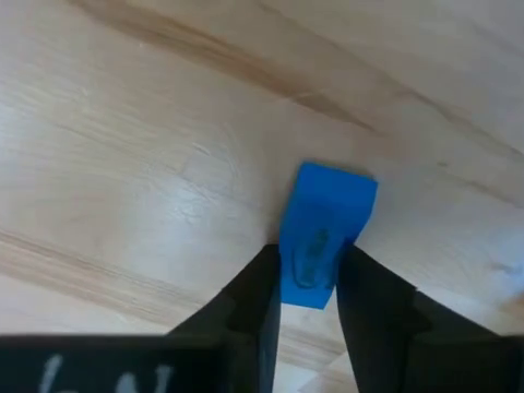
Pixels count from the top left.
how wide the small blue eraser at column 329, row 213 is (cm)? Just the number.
2
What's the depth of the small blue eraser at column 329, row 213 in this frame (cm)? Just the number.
9
